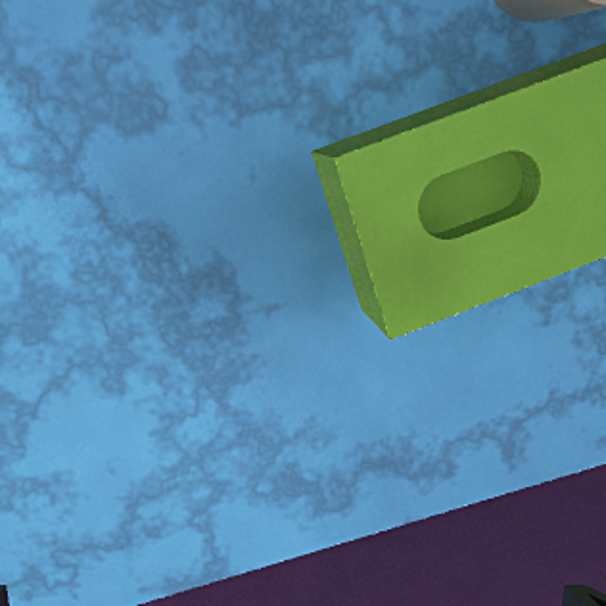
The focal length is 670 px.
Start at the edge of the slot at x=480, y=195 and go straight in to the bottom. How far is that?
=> approximately 21 mm
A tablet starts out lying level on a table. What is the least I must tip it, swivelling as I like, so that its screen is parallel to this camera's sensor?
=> approximately 19 degrees
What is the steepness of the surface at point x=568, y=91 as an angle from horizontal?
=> approximately 0 degrees
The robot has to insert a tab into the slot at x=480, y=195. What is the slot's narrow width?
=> approximately 37 mm
